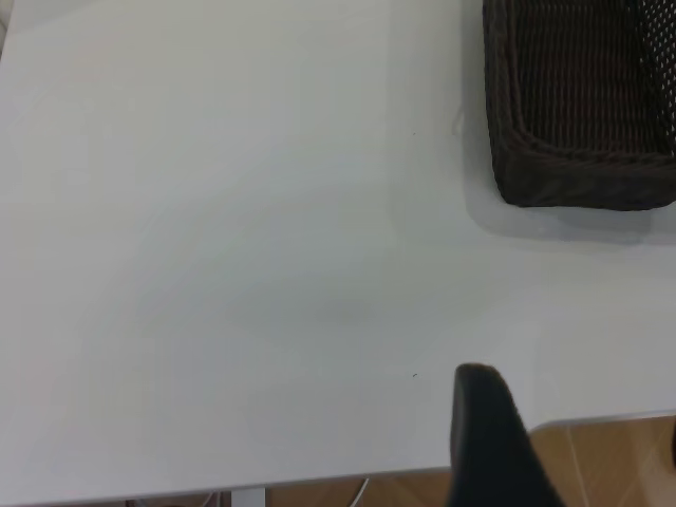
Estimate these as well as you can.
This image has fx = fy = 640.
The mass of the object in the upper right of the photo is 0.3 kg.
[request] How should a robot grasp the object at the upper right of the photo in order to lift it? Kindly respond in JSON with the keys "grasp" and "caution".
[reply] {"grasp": "pinch the rim of the woven wall", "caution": "use moderate force and keep it level"}
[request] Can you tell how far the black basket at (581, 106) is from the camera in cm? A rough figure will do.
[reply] 56 cm.
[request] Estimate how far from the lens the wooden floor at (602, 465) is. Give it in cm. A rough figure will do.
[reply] 125 cm.
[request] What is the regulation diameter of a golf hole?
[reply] 4.25 inches (about 108 mm)
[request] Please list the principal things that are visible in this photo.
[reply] White tabletop, dark woven basket, dark gripper finger, brown floor
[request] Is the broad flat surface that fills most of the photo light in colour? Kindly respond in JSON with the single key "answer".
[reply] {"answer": "yes"}
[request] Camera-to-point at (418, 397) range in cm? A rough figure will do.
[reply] 47 cm.
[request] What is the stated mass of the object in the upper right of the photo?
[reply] The stated mass of the object is 0.3 kg.
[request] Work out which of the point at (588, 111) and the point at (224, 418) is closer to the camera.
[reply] The point at (224, 418).
